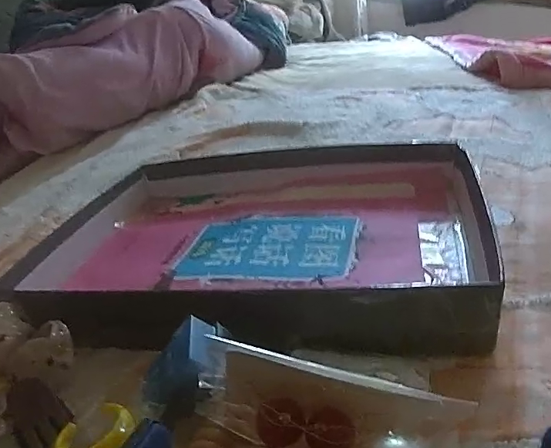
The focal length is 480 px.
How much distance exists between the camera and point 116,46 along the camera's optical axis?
0.840m

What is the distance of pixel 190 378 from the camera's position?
0.552 ft

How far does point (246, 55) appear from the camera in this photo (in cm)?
111.6

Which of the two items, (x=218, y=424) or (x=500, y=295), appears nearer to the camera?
(x=218, y=424)

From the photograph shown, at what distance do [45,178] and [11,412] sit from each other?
1.750ft

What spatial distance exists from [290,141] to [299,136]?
1.8cm

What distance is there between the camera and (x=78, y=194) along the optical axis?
534mm

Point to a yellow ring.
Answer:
[91,432]

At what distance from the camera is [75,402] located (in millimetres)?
213

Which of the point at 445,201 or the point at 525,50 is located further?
the point at 525,50

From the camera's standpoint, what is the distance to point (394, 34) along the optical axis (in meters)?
2.571

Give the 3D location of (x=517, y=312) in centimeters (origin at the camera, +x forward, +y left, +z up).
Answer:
(22.6, -12.9, -4.5)

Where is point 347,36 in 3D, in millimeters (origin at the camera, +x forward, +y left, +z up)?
(2558, -371, 1087)

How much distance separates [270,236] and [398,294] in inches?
6.12

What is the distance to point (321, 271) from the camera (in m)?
0.288

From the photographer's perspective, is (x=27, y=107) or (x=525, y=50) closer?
(x=27, y=107)

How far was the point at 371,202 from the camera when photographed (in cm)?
37.5

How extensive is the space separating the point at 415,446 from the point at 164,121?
2.387 ft
